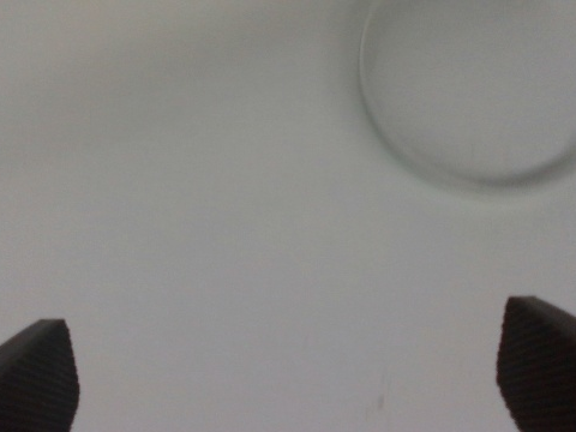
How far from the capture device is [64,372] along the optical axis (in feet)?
0.364

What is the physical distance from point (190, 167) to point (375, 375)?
19.9cm

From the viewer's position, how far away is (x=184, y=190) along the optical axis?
1.317 ft

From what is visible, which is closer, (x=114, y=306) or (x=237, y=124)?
(x=114, y=306)

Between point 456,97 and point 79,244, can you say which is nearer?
point 79,244

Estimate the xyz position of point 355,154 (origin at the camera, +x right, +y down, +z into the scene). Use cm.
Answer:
(5.1, -4.7, 41.3)

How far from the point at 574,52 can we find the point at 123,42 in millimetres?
364

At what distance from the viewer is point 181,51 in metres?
0.446

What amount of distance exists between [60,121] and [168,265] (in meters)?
0.150

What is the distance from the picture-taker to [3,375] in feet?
0.294

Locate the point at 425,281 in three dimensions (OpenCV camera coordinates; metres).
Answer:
(0.096, 0.046, 0.383)

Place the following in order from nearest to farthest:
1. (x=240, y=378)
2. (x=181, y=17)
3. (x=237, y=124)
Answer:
(x=240, y=378)
(x=237, y=124)
(x=181, y=17)

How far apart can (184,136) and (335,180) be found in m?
0.121

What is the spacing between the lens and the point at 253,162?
412mm

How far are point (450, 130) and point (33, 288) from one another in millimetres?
325

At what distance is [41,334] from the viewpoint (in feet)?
0.341

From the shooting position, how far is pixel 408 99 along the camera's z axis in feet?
1.390

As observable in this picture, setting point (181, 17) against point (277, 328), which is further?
point (181, 17)

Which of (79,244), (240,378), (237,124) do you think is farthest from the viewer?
(237,124)

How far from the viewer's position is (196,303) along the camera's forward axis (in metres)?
0.375

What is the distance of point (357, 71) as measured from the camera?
43.8cm

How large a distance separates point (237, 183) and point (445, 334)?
0.596 ft

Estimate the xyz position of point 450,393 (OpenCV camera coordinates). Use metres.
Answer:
(0.106, 0.116, 0.360)
